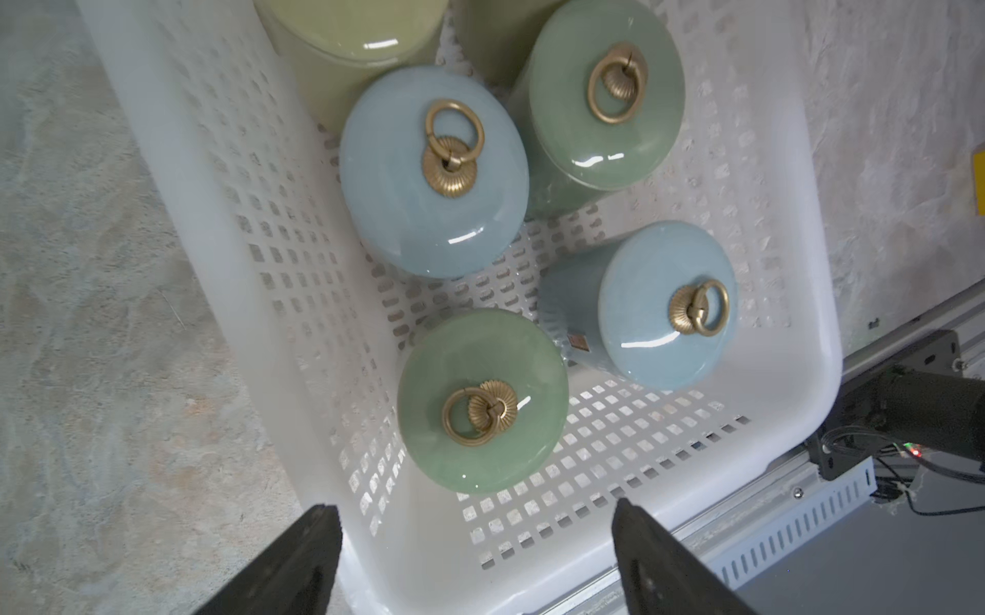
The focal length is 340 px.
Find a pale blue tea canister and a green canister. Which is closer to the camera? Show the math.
Pale blue tea canister: pixel (637, 300), depth: about 16.8 cm
Green canister: pixel (484, 378), depth: about 14.6 cm
Comparison: 14.6 < 16.8
Closer: green canister
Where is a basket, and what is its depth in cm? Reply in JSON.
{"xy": [316, 316], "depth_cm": 15.4}
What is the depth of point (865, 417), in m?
0.33
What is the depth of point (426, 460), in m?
0.15
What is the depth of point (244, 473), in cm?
21.4
